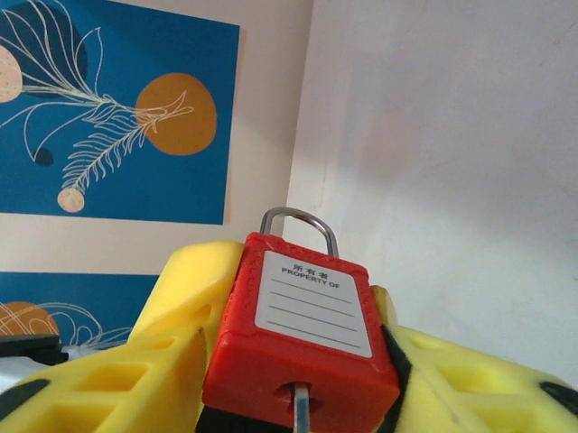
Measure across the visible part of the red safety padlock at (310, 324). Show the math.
True size: about 3.7 cm
Edges: (227, 300), (385, 346)
Apparent size = sqrt((385 - 227)^2 + (346 - 300)^2) = 165 px
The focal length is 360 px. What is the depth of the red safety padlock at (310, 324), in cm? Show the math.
Depth = focal length * true size / apparent size = 360 * 3.7 / 165 = 8.1 cm
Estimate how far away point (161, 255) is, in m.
0.78
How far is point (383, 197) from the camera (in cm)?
37.9
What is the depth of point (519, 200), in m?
0.22
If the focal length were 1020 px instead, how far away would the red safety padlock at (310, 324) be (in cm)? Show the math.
Depth = focal length * true size / apparent size = 1020 * 3.7 / 165 = 22.9 cm
